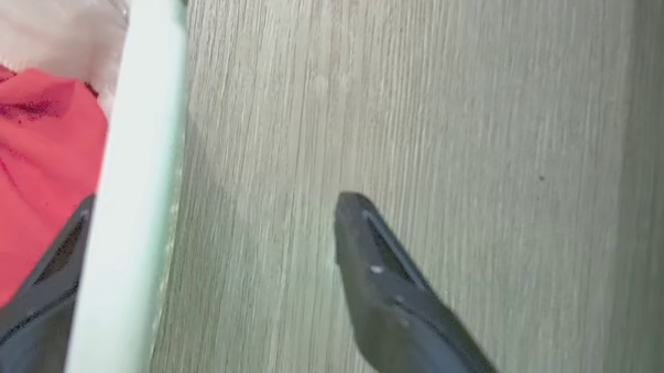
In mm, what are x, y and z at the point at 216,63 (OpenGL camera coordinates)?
(-52, 56, -238)

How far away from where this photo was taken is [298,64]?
0.241 m

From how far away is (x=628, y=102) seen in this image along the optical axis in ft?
0.817

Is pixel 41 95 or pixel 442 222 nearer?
pixel 41 95

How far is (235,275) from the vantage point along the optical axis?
0.245m

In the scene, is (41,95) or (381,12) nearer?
(41,95)

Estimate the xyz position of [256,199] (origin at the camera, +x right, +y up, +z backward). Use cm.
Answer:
(-3.4, -0.6, -24.4)

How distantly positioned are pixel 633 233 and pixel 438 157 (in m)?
0.082

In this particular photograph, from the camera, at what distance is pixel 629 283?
0.252 metres

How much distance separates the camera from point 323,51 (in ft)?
0.792

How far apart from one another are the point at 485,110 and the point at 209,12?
12.8 cm

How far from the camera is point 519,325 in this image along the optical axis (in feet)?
0.822

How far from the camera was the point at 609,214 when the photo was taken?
0.823 feet

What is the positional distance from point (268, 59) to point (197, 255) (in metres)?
0.094

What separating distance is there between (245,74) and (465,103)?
3.77 inches

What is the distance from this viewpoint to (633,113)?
0.818 ft

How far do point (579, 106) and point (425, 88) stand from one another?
63 mm

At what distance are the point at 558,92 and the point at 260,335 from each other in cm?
16.4

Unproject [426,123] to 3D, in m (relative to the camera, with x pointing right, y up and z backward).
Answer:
(0.040, 0.028, -0.245)

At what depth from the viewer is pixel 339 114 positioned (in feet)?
0.799

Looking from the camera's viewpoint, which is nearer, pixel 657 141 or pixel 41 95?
pixel 41 95
